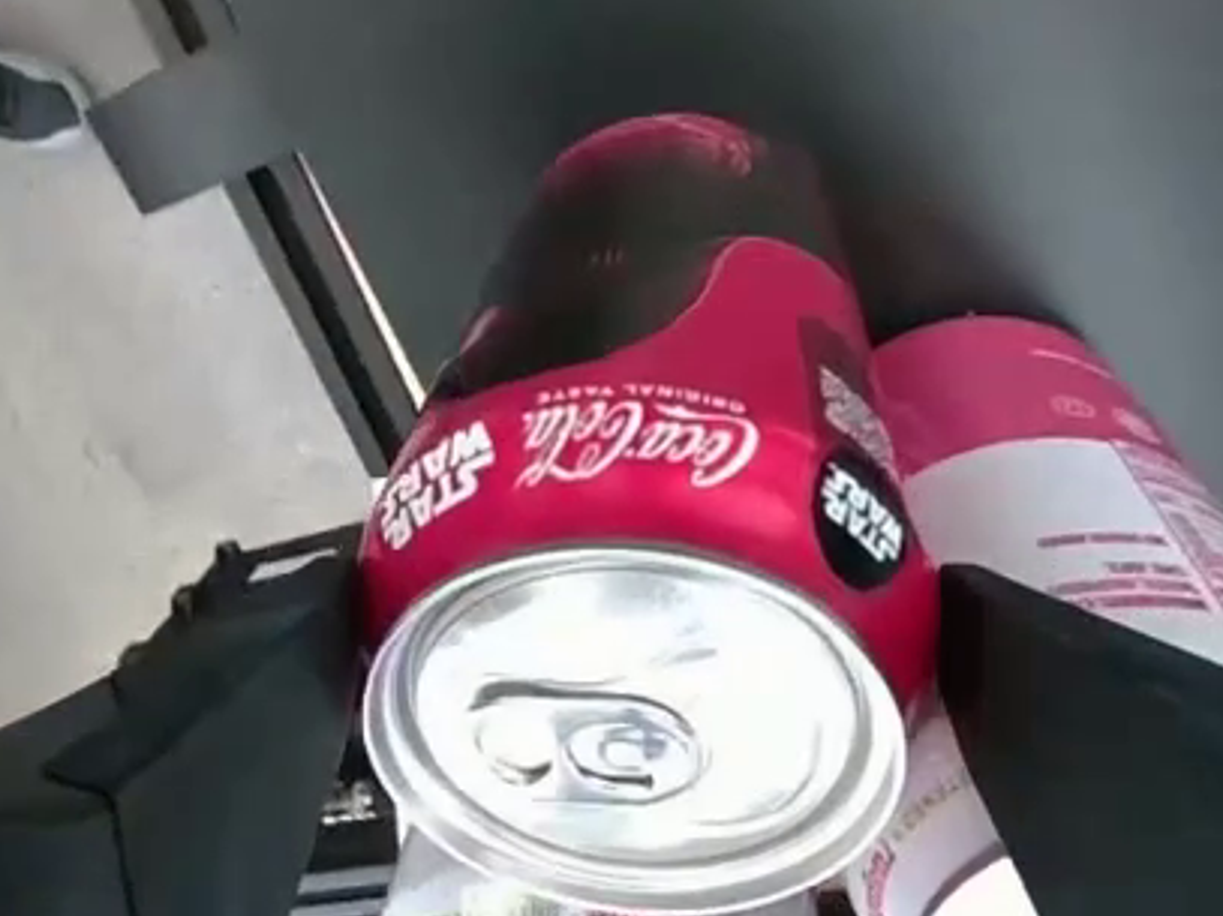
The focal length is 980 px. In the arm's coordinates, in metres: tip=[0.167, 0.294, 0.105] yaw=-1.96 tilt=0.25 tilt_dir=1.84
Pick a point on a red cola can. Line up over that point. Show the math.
Red cola can: pixel (632, 569)
Spot straight below the gripper: (652, 590)
Gap right in the image ≈ 0.000 m
Gap up in the image ≈ 0.017 m
Image right, in the arm's axes = (cos(yaw), sin(yaw)) = (cos(-1.96), sin(-1.96)) = (-0.379, -0.925)
Image up, in the arm's axes = (-sin(yaw), cos(yaw)) = (0.925, -0.379)
Move = gap right × image right + gap up × image up = 0.000 × (-0.379, -0.925) + 0.017 × (0.925, -0.379) = (0.016, -0.006) m
New position = tip + move = (0.167, 0.294) + (0.016, -0.006) = (0.183, 0.288) m
Length of the move = √(0.016² + (-0.006)²) = 0.017 m
Lined up already (within 0.02 m)? 0.017 < 0.02, so yes
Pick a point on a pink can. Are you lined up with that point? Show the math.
Pink can: pixel (1116, 554)
Spot straight below the gripper: (652, 590)
Gap right in the image ≈ 0.057 m
Gap up in the image ≈ -0.004 m
Image right, in the arm's axes = (cos(yaw), sin(yaw)) = (cos(-1.96), sin(-1.96)) = (-0.379, -0.925)
Image up, in the arm's axes = (-sin(yaw), cos(yaw)) = (0.925, -0.379)
Move = gap right × image right + gap up × image up = 0.057 × (-0.379, -0.925) + (-0.004) × (0.925, -0.379) = (-0.025, -0.051) m
New position = tip + move = (0.167, 0.294) + (-0.025, -0.051) = (0.142, 0.243) m
Length of the move = √((-0.025)² + (-0.051)²) = 0.057 m
Lined up (within 0.02 m)? 0.057 ≥ 0.02, so no
